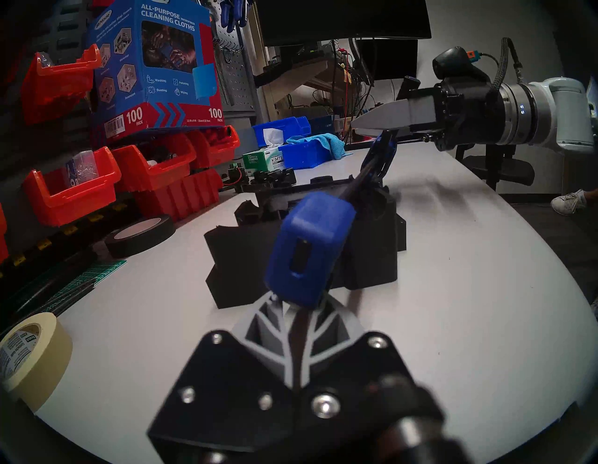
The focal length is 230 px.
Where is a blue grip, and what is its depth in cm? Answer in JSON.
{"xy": [314, 231], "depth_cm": 8.6}
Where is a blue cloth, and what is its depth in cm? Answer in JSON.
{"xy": [331, 142], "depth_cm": 69.5}
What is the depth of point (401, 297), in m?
0.140
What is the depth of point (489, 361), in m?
0.088
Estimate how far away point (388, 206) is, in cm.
13.9
